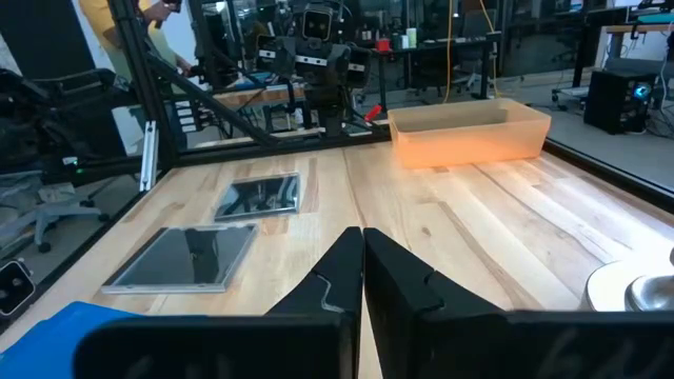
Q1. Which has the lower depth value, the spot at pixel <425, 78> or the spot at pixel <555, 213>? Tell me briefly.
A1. It's the spot at pixel <555, 213>.

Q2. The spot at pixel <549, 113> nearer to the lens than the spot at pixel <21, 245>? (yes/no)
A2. No

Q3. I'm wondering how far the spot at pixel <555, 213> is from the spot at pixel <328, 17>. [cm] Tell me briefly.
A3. I get 44 cm.

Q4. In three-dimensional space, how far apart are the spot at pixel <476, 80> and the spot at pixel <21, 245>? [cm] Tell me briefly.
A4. About 527 cm, straight-line.

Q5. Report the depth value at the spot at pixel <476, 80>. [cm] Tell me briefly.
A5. 492 cm, roughly.

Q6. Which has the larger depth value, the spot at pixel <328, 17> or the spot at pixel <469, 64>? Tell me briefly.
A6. The spot at pixel <469, 64>, it's more distant.

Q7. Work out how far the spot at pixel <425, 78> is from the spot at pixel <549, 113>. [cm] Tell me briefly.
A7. About 158 cm apart.

